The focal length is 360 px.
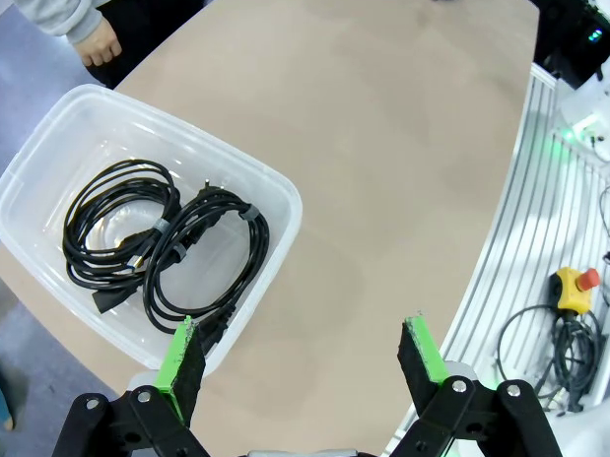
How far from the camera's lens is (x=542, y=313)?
581 millimetres

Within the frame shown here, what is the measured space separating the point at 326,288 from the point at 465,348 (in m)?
0.320

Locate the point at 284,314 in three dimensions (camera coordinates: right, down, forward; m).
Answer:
(-0.024, 0.099, 0.403)

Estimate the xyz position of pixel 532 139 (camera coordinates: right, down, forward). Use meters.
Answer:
(0.544, -0.216, 0.717)

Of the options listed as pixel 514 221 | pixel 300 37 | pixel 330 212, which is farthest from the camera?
pixel 514 221

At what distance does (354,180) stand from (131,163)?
11.23 inches

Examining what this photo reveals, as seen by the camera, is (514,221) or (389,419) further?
(514,221)

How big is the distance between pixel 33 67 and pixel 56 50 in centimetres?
17.7

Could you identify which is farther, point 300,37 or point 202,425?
point 300,37

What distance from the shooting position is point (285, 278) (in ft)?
1.366

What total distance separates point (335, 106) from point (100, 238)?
1.219 feet

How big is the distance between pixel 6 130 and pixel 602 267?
8.434 ft

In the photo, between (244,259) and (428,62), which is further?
(428,62)

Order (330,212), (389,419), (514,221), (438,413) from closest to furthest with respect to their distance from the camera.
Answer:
1. (438,413)
2. (389,419)
3. (330,212)
4. (514,221)

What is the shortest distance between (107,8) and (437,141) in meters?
0.696

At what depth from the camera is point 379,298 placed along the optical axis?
41.9cm

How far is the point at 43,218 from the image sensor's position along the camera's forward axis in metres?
0.382

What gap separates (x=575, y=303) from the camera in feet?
1.728

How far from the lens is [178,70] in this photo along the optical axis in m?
0.503

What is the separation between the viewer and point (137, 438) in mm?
90

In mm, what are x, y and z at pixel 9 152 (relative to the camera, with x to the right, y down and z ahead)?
(-1559, -416, 1395)

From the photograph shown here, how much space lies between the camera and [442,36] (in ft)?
1.913

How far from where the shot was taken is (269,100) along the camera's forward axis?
0.495m
